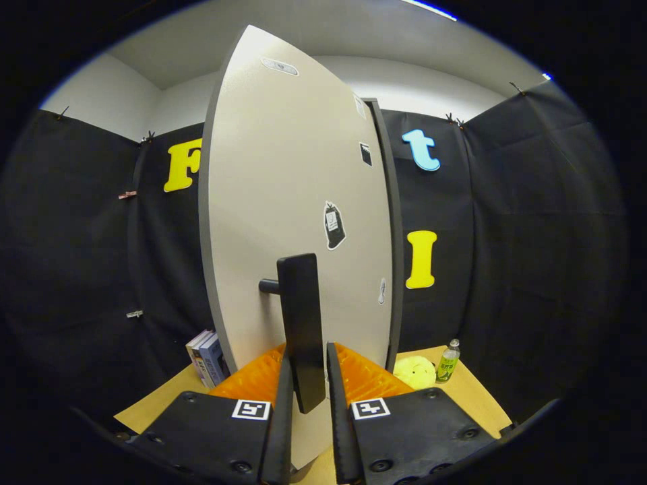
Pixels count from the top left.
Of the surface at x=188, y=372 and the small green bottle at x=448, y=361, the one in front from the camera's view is the small green bottle at x=448, y=361.
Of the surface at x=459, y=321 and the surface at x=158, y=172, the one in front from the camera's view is the surface at x=158, y=172.
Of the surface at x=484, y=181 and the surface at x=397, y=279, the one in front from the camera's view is the surface at x=397, y=279.
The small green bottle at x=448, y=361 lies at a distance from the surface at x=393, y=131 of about 113.9 centimetres.
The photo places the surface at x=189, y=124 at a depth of 86.8 centimetres.
